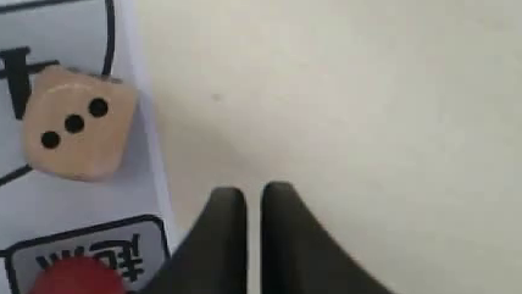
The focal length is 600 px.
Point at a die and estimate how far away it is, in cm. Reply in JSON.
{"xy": [77, 120], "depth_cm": 17.4}
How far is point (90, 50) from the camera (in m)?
0.201
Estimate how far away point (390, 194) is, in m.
0.221
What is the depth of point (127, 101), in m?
0.178
